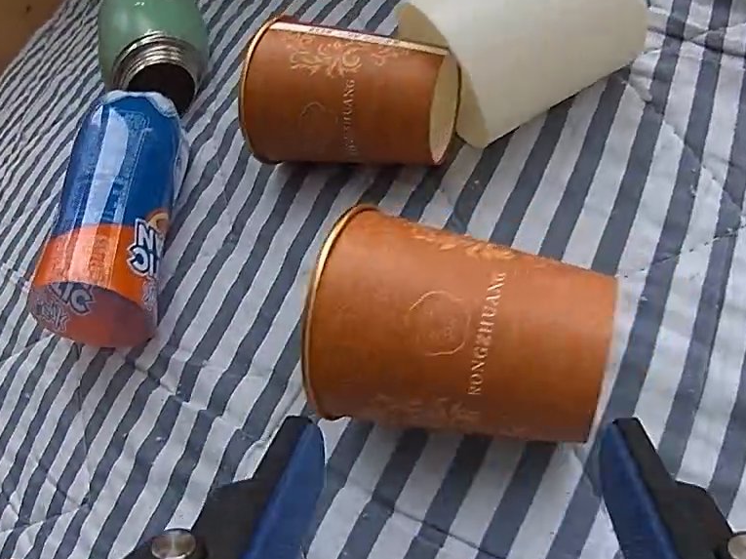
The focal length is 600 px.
[INFO] the copper cup at column 426, row 327 max extent: 8.4 cm
[INFO] the cream cylinder distance from lens: 22.8 cm
[INFO] camera range to the copper cup at column 426, row 327: 16.1 cm
[INFO] width across the copper cup at column 426, row 327: 5.5 cm
